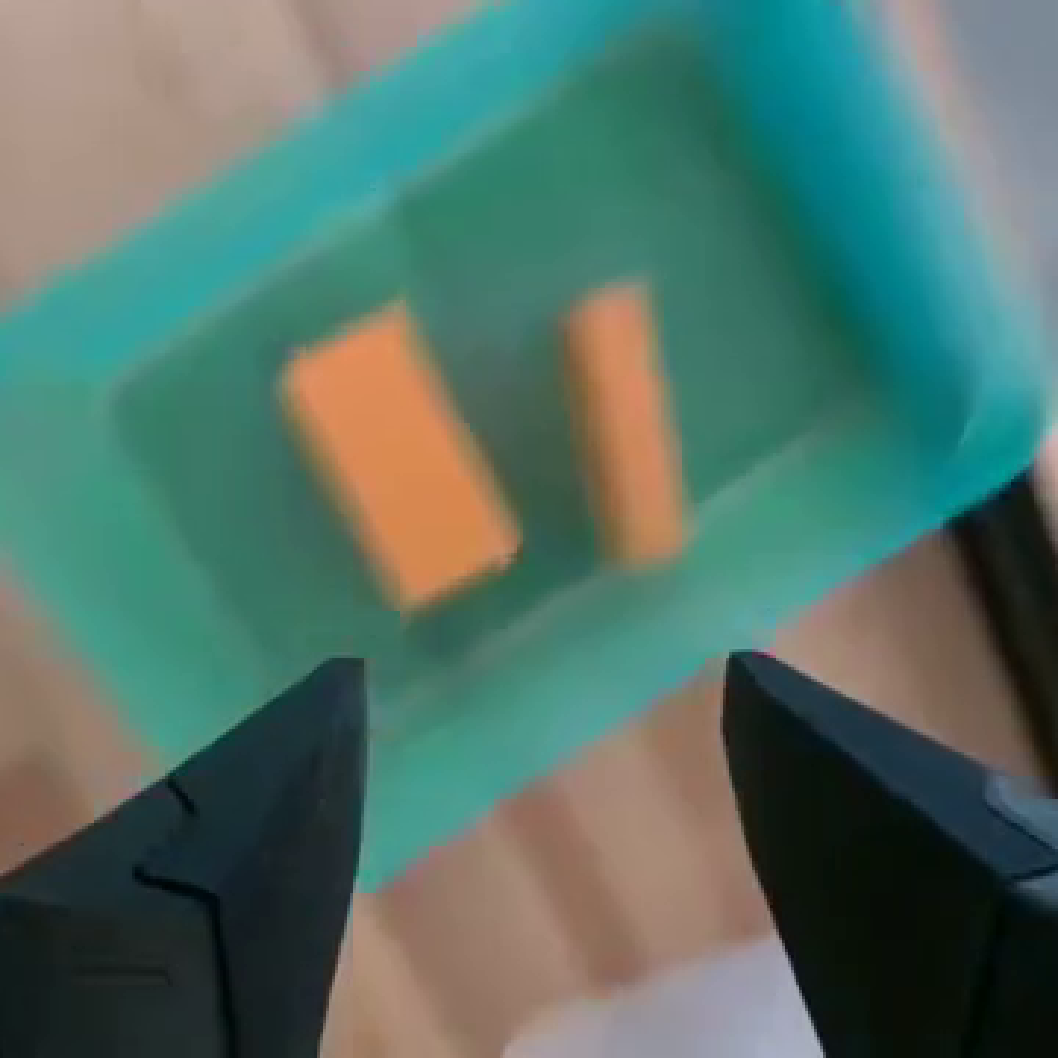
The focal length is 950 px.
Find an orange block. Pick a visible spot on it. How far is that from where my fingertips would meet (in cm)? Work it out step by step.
Where the fingertips would meet: pixel (558, 693), depth ≈ 10.9 cm
Orange block: pixel (392, 445), depth ≈ 20.8 cm
Ahead = object depth - fingertip depth = 20.8 - 10.9 = 9.9 cm
Right of the fingertips ≈ -2.7 cm
Down from the fingertips ≈ -3.7 cm
Distance = √(ahead² + right² + down²) = √(9.9² + (-2.7)² + (-3.7)²) = 10.9 cm
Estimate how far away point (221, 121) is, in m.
0.23
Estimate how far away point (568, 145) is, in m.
0.23
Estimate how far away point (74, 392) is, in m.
0.23
